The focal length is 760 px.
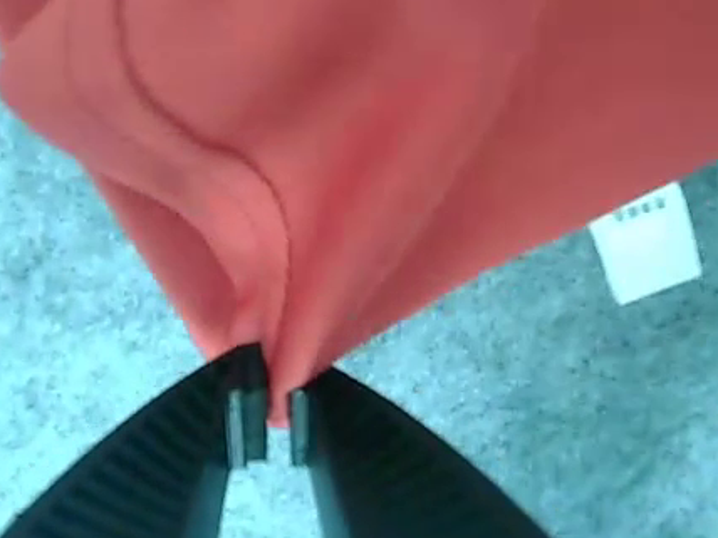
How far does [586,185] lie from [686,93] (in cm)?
2.0

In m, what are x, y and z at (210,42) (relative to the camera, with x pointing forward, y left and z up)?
(0.102, 0.020, 0.031)

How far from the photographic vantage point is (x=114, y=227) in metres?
0.12

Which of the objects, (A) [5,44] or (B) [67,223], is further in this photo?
(B) [67,223]

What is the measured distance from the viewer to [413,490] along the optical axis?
0.10m

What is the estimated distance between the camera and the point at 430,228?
124 mm

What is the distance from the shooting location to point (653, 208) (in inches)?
5.88

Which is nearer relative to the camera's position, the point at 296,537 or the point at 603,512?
the point at 296,537

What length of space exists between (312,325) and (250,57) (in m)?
0.04

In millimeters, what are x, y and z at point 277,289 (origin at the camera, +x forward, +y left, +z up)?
(125, 13, -3)

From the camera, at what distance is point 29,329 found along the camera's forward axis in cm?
13.2

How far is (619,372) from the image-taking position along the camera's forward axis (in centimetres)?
18.0

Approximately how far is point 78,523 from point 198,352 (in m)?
0.06

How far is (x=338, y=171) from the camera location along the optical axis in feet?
0.38

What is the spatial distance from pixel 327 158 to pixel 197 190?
2.1 centimetres

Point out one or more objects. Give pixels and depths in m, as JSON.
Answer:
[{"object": "red shirt", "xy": [334, 56], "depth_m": 0.108}, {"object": "white tag", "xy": [646, 240], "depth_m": 0.155}]

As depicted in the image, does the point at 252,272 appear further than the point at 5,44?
Yes

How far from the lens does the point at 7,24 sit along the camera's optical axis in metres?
0.09
